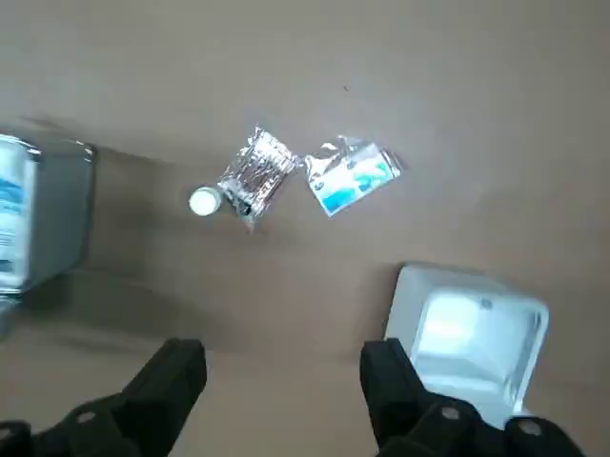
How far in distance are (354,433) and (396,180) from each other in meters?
0.40

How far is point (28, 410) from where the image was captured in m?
0.54

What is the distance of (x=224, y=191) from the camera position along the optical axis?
48.5 cm

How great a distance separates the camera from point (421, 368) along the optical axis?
17.93 inches

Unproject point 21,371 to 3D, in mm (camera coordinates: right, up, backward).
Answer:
(-413, -201, -527)

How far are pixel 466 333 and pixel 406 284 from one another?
0.14 meters

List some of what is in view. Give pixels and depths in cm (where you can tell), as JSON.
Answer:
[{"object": "medicine bottle", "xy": [205, 201], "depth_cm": 43.0}, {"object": "blue-white packet", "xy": [348, 176], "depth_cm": 49.0}, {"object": "clear swab packet", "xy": [257, 176]}, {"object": "white waste bin", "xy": [467, 333], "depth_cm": 53.8}]

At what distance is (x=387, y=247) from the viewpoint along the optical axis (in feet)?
1.68

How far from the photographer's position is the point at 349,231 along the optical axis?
506mm

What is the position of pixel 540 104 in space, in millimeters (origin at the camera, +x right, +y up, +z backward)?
(306, 169, -480)

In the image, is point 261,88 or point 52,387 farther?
point 52,387

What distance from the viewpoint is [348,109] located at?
472 mm

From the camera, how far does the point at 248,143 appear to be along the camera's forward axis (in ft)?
1.56

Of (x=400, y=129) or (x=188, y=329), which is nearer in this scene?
(x=400, y=129)

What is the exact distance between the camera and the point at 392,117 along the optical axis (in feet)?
1.56

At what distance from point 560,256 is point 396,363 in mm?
531

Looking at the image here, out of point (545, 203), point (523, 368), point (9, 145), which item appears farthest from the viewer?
point (545, 203)

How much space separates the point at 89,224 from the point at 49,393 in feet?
0.88
